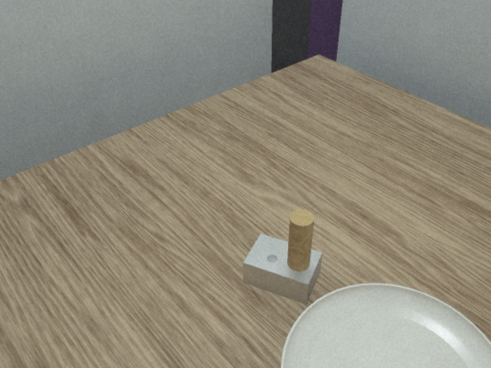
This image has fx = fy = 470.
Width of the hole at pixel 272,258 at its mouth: 1.1 cm
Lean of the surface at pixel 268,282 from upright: 0°
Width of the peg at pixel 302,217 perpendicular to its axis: 2.2 cm
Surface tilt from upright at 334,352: 90°
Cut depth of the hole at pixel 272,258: 0.3 cm
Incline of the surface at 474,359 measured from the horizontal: 23°
